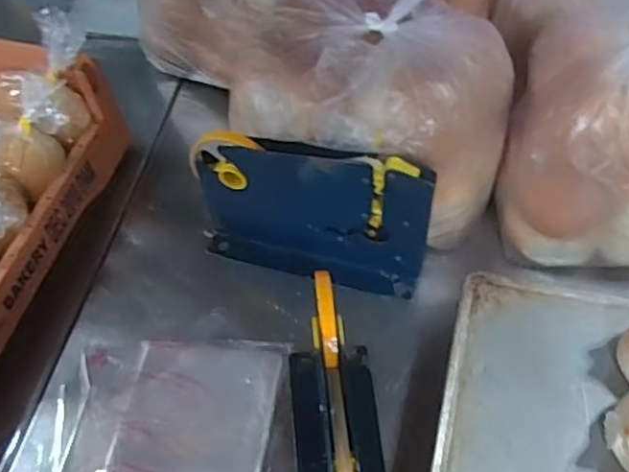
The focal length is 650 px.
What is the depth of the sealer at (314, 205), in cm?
60.2
